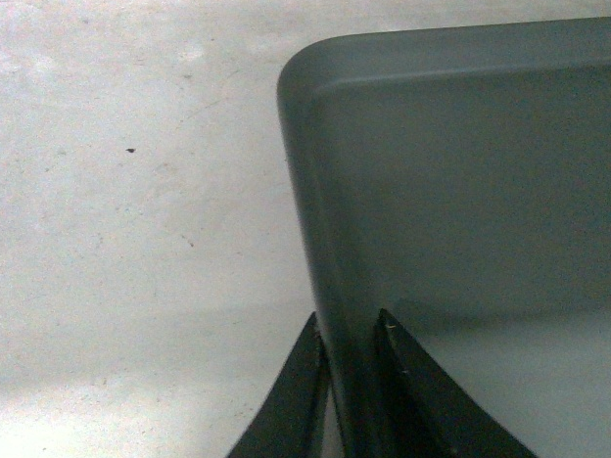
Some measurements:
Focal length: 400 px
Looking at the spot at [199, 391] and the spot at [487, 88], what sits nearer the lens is the spot at [199, 391].
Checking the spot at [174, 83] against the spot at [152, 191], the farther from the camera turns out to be the spot at [174, 83].
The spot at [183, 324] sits 4.2 inches from the camera.
